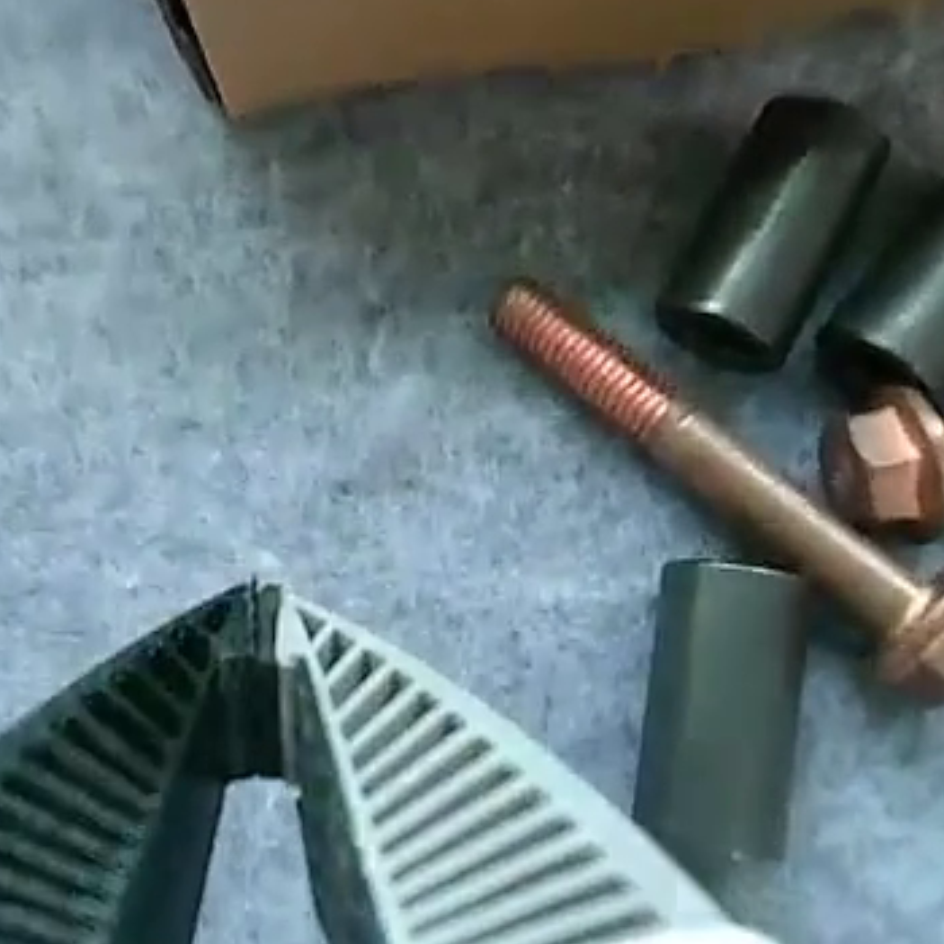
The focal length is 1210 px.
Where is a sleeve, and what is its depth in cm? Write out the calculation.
Position in the image: (724, 705)
Opposite edges: (646, 714), (796, 731)
Span in pixels = √((796 - 646)² + (731 - 714)²) = 151 px
Actual span ≈ 1.8 cm
Depth = focal length · actual span / span in pixels = 1210 · 1.8 / 151 = 14.4 cm
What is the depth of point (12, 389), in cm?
19.1
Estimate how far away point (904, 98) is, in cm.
17.9
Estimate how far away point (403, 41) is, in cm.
17.3
